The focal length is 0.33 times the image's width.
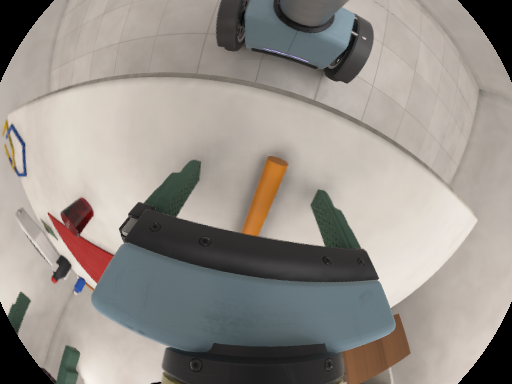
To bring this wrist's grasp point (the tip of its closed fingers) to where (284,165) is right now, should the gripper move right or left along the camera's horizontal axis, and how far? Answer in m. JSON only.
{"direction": "right", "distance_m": 0.021}

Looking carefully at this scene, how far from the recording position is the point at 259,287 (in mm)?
47

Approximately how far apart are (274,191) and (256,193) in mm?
18

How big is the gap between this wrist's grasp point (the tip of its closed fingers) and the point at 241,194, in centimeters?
3.1

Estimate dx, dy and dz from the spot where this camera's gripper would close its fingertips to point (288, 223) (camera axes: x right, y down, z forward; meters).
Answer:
(0.036, 0.045, 0.043)

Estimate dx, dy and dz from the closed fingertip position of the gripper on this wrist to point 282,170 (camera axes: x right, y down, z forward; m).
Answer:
(0.019, -0.011, -0.013)

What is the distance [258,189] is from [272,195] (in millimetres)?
14

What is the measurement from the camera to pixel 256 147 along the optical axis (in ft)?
0.49

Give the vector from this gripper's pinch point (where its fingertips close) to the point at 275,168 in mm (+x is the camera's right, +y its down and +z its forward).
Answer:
(13, -12, -15)

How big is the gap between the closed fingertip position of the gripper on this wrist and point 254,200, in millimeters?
18

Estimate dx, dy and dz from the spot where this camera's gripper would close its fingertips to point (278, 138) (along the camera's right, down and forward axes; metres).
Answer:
(0.017, -0.040, -0.009)

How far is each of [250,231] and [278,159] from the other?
3.17 inches

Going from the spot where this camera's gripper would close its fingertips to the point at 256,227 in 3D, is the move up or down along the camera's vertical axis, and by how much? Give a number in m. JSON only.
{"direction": "down", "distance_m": 0.044}

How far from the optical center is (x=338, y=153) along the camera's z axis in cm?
14.8

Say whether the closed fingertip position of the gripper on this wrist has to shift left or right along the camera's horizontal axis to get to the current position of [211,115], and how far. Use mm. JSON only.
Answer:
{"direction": "left", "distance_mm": 42}

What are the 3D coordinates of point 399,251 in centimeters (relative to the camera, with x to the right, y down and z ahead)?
(29.4, 12.2, 24.0)

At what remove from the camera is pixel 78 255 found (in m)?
0.33

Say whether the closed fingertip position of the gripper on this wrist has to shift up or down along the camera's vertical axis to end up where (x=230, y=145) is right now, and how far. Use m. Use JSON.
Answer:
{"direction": "up", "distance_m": 0.035}

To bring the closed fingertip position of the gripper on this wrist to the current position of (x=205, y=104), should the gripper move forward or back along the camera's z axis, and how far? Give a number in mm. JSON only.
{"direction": "back", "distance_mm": 25}

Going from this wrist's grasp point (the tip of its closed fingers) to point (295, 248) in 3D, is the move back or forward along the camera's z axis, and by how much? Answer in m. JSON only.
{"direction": "back", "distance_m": 0.087}
